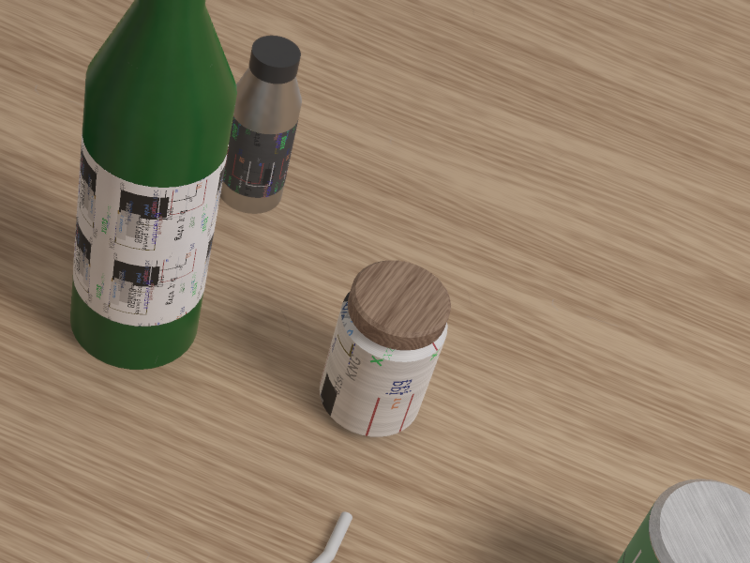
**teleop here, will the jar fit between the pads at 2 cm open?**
no

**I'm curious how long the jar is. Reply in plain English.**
10.6 cm, roughly.

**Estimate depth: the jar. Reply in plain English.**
Approximately 76.6 cm.

